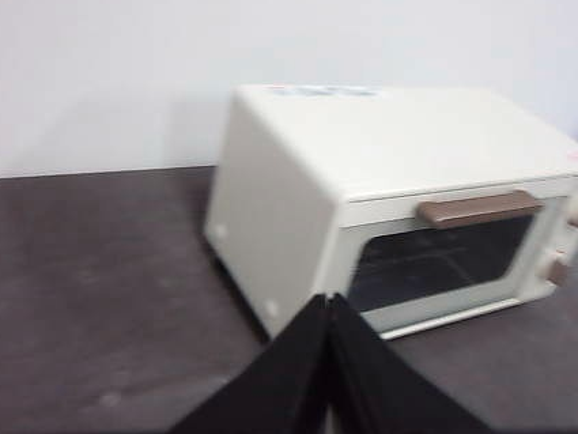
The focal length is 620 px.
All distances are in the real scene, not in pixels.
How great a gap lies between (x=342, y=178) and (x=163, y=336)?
236 millimetres

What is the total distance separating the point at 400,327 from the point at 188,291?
0.22 m

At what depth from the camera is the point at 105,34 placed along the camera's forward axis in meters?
0.70

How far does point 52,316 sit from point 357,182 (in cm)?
30.7

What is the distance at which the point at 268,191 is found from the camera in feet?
1.79

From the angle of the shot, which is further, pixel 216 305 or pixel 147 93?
pixel 147 93

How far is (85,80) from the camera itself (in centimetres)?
72.3

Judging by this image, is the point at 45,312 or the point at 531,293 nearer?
the point at 45,312

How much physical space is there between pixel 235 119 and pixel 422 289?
0.24 m

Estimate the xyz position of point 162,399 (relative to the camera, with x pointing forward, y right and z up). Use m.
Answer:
(0.526, -0.104, -0.150)

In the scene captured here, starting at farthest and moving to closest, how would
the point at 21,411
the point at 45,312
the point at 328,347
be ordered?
the point at 45,312, the point at 21,411, the point at 328,347

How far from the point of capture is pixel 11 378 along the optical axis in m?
0.51

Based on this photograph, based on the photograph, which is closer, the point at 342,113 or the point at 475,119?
the point at 342,113

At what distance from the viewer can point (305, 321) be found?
0.12 metres

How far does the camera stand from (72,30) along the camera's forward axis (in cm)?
68.2

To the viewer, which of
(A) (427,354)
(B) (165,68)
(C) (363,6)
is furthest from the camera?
(C) (363,6)

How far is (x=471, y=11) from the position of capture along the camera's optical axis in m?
0.94

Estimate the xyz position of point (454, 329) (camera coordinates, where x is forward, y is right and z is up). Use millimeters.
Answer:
(673, 182, -124)

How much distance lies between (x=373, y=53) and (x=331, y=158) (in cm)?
44.7

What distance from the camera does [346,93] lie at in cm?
63.4

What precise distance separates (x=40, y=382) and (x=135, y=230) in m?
0.23

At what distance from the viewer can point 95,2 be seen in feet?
2.22

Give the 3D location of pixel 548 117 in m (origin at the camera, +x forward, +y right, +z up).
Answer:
(1.199, 0.518, 0.198)
